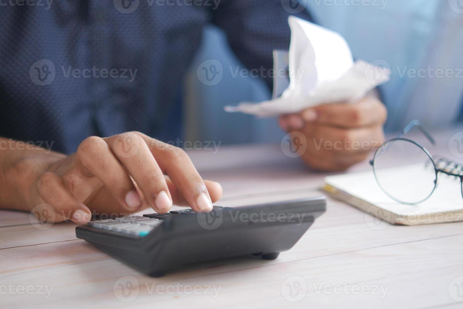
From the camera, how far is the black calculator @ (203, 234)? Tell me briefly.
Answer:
Somewhere near 371 mm.
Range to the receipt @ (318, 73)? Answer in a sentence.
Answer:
It's about 601 mm away.
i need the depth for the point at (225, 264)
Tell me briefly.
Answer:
406 mm from the camera.
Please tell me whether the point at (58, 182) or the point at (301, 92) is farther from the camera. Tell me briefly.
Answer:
Farther: the point at (301, 92)
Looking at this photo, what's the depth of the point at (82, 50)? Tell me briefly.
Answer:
Looks like 645 mm.
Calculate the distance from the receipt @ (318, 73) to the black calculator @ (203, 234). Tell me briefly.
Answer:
Around 286 mm.
